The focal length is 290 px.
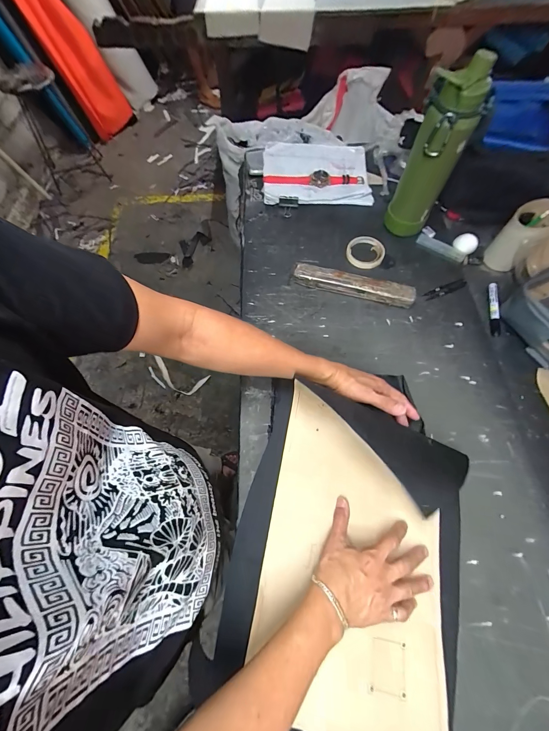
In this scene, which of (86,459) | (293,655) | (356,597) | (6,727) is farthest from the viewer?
(356,597)

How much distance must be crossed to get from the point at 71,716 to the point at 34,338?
24.2 centimetres

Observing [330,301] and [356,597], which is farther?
[330,301]

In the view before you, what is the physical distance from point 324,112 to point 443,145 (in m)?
0.943

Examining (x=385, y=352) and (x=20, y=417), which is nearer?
(x=20, y=417)

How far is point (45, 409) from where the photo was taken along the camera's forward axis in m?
0.198

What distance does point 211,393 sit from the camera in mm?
1459

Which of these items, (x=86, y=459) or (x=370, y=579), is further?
(x=370, y=579)

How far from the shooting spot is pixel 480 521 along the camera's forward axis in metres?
0.459

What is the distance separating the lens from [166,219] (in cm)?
208.8

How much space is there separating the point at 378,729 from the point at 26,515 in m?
0.488

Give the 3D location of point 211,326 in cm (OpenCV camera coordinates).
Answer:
(-8.1, -4.9, 36.4)

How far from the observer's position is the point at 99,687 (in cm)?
19.4

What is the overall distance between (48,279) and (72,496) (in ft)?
0.551

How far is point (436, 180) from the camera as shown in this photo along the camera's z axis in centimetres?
57.2

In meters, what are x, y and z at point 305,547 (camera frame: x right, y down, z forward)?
(0.048, 0.277, 0.433)

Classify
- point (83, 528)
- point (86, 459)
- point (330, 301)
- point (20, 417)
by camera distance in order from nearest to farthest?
point (20, 417), point (83, 528), point (86, 459), point (330, 301)

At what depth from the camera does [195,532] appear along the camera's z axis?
0.305 meters

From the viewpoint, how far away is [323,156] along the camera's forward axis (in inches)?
30.86

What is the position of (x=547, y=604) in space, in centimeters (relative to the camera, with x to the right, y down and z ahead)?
(39.4, 34.6, 41.2)

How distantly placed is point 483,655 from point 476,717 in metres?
0.065

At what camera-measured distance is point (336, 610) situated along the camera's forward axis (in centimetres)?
35.0

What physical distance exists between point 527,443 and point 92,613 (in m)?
0.665
